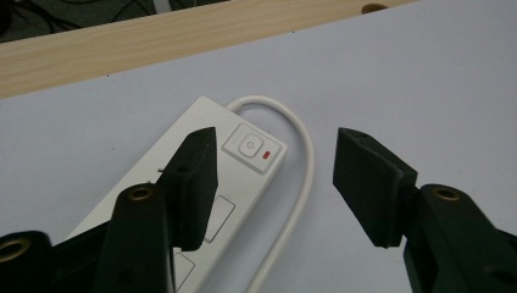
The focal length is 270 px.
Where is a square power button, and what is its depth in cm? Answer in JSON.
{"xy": [248, 145], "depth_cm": 19.9}
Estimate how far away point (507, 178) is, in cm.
23.8
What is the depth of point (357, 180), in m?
0.093
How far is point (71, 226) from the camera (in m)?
0.187
